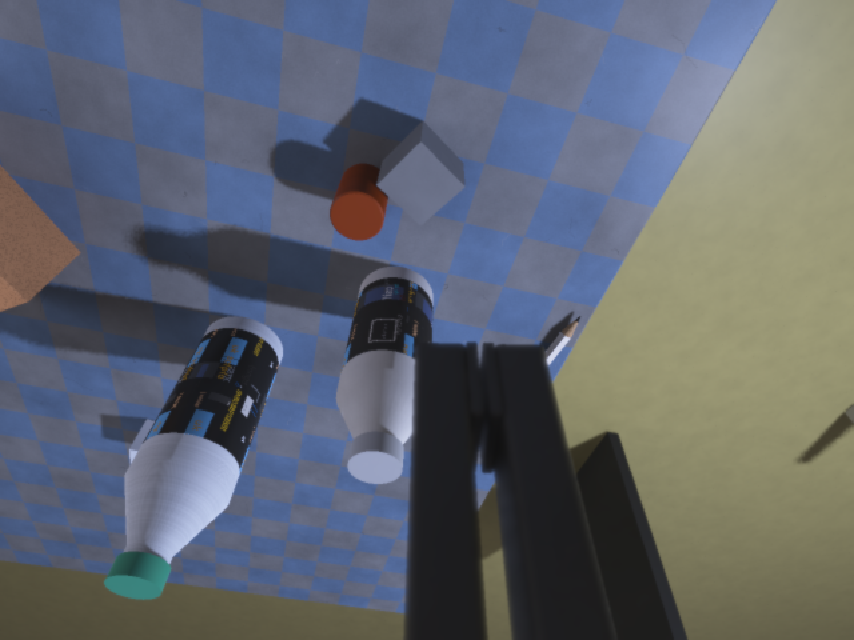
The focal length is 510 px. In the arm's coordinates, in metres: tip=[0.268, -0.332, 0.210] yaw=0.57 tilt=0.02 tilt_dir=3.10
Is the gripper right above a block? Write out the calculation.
Block: pixel (422, 174)
Where the gripper would land: (454, 64)
Offset right in the picture ≈ -0.016 m
Offset up in the picture ≈ -0.051 m
Picture right, in the arm's axes = (cos(yaw), sin(yaw)) = (cos(0.57), sin(0.57)) = (0.842, 0.540)
Picture up, in the arm's axes = (-sin(yaw), cos(yaw)) = (-0.540, 0.842)
Move = offset right × picture right + offset up × picture up = -0.016 × (0.842, 0.540) + (-0.051) × (-0.540, 0.842) = (0.014, -0.052) m
Target = tip + move = (0.268, -0.332) + (0.014, -0.052) = (0.282, -0.384) m
Length of the move = √(0.014² + (-0.052)²) = 0.054 m
Lined up (within 0.02 m)? 0.054 ≥ 0.02, so no
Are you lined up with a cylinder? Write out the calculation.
Cylinder: pixel (359, 203)
Where the gripper would land: (454, 64)
Offset right in the picture ≈ -0.053 m
Offset up in the picture ≈ -0.067 m
Picture right, in the arm's axes = (cos(yaw), sin(yaw)) = (cos(0.57), sin(0.57)) = (0.842, 0.540)
Picture up, in the arm's axes = (-sin(yaw), cos(yaw)) = (-0.540, 0.842)
Move = offset right × picture right + offset up × picture up = -0.053 × (0.842, 0.540) + (-0.067) × (-0.540, 0.842) = (-0.008, -0.085) m
Target = tip + move = (0.268, -0.332) + (-0.008, -0.085) = (0.260, -0.417) m
Length of the move = √((-0.008)² + (-0.085)²) = 0.085 m
Lined up (within 0.02 m)? 0.085 ≥ 0.02, so no
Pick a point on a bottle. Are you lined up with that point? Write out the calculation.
Bottle: pixel (383, 370)
Where the gripper would land: (454, 64)
Offset right in the picture ≈ -0.035 m
Offset up in the picture ≈ -0.140 m
Picture right, in the arm's axes = (cos(yaw), sin(yaw)) = (cos(0.57), sin(0.57)) = (0.842, 0.540)
Picture up, in the arm's axes = (-sin(yaw), cos(yaw)) = (-0.540, 0.842)
Move = offset right × picture right + offset up × picture up = -0.035 × (0.842, 0.540) + (-0.140) × (-0.540, 0.842) = (0.046, -0.137) m
Target = tip + move = (0.268, -0.332) + (0.046, -0.137) = (0.314, -0.469) m
Length of the move = √(0.046² + (-0.137)²) = 0.145 m
Lined up (within 0.02 m)? 0.145 ≥ 0.02, so no
